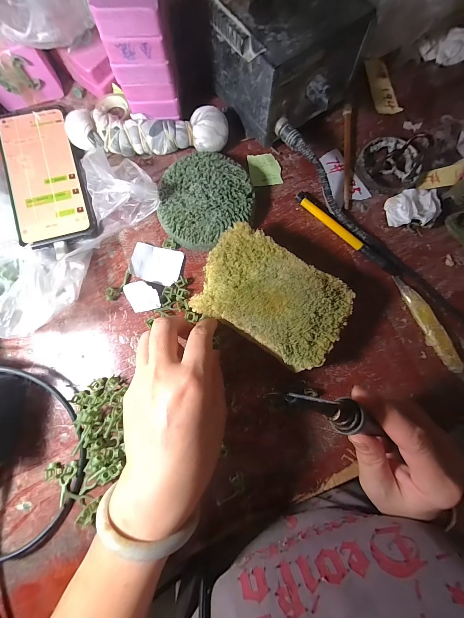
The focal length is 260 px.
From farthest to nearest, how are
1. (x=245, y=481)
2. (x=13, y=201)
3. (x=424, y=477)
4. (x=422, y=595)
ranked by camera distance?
(x=13, y=201), (x=245, y=481), (x=424, y=477), (x=422, y=595)

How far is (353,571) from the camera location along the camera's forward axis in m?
0.16

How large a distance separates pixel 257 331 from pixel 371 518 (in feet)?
0.56

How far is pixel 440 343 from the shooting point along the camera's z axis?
26.0 centimetres

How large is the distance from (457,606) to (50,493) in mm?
317

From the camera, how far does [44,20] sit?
0.23 m

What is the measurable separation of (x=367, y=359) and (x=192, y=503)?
8.18 inches

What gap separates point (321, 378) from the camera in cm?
26.5

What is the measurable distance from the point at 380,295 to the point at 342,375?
9.6 centimetres

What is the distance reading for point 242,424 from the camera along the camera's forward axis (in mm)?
254

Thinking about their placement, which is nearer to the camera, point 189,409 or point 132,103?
point 189,409

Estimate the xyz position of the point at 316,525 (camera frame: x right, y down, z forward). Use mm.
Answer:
(70, 179, 212)

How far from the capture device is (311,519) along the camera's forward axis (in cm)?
22.3

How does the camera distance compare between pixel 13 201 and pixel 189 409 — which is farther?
pixel 13 201

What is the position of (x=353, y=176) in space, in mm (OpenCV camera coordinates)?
(139, -152, 294)

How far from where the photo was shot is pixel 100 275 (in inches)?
10.82

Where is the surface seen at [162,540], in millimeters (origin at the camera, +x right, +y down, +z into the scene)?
(-44, 146, 162)

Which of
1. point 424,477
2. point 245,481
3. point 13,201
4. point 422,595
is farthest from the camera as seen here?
point 13,201

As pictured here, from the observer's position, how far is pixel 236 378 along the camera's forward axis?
26.1 cm

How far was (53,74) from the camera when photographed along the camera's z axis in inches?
11.20

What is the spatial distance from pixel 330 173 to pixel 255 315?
0.20 m

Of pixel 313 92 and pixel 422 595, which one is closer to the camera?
pixel 422 595

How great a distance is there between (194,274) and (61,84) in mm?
279
